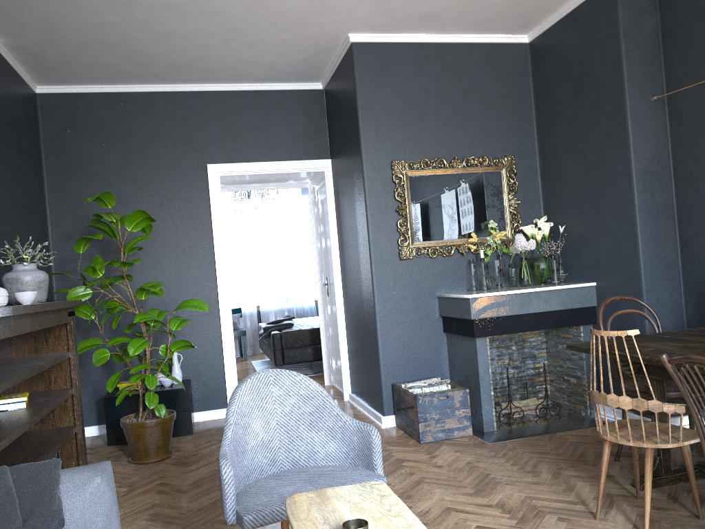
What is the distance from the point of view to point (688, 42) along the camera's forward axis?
3795 mm

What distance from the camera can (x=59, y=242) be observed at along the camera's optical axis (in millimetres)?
5206

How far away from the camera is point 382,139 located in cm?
471

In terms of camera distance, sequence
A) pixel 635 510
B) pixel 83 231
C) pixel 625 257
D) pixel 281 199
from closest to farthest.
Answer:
pixel 635 510
pixel 625 257
pixel 83 231
pixel 281 199

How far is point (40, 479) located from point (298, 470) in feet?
3.12

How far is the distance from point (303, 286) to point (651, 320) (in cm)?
721

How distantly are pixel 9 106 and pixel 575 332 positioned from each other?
4442 millimetres

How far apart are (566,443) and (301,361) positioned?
4073mm

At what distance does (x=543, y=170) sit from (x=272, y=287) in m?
6.01

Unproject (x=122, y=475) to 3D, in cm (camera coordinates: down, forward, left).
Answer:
(132, 399, 151)

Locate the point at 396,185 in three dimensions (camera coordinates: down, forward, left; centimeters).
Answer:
(-69, 472, -34)

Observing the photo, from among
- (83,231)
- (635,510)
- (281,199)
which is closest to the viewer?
(635,510)

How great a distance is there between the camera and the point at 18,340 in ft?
12.6

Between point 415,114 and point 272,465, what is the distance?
3164 mm

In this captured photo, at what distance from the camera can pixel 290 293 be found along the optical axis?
10224mm

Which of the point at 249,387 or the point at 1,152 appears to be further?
the point at 1,152

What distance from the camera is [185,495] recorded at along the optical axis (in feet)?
11.5

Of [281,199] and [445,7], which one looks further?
[281,199]

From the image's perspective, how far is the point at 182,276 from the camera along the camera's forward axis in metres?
5.44

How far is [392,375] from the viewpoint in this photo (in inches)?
184

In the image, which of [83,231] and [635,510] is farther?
[83,231]

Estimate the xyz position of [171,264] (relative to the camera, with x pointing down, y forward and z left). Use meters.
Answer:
(-0.09, 5.42, 1.61)

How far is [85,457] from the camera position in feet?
12.8
